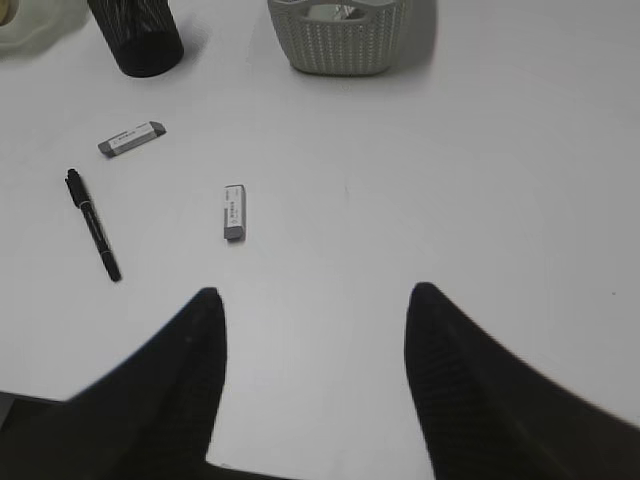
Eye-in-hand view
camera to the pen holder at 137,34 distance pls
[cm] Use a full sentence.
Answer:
Seen from the camera, the pen holder at 137,34 lies at a depth of 52.2cm.
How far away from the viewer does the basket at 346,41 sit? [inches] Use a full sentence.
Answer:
The basket at 346,41 lies at roughly 18.8in from the camera.
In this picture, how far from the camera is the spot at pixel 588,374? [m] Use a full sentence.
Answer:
Seen from the camera, the spot at pixel 588,374 lies at a depth of 0.330m.
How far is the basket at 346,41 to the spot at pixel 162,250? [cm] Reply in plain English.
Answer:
Straight-line distance, the basket at 346,41 to the spot at pixel 162,250: 26.1cm.
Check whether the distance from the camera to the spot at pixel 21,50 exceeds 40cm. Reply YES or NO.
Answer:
YES.
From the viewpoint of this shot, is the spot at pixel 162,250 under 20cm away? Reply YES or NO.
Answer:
NO.
